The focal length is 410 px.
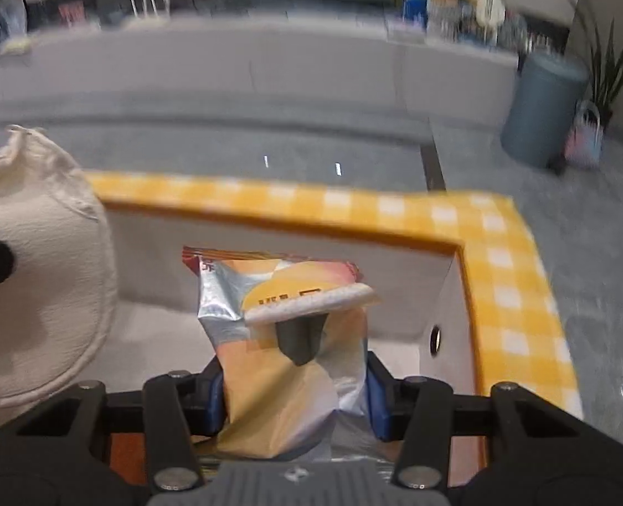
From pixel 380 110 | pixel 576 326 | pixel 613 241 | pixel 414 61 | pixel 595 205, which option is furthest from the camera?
pixel 380 110

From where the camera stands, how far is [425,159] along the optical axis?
4.228ft

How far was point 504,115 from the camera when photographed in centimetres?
140.7

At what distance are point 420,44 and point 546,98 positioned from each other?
47.3cm

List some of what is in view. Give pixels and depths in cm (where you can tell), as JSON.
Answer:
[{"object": "desk", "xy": [500, 263], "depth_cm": 39.8}, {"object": "open white box", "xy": [417, 285], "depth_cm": 28.1}, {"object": "cloth", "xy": [52, 293]}, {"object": "single packet", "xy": [283, 329], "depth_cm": 11.6}]

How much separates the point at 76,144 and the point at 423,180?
120.8cm

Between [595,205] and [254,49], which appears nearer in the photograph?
[595,205]

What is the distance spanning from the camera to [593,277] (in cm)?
94.3

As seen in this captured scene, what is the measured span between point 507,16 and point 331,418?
171.1 cm

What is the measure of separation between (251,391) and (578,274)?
3.673 ft

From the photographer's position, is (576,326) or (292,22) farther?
(292,22)

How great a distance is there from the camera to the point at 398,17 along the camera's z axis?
4.725 feet

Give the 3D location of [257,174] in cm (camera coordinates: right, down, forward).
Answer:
(-15.8, -23.1, 119.2)

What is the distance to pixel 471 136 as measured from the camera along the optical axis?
1408 millimetres

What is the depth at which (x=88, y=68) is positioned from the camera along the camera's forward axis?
1459 millimetres

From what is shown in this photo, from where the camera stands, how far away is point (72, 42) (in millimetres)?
1368

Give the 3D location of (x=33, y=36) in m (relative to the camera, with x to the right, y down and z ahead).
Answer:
(-1.312, -1.043, 1.443)

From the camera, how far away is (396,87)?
1420 millimetres
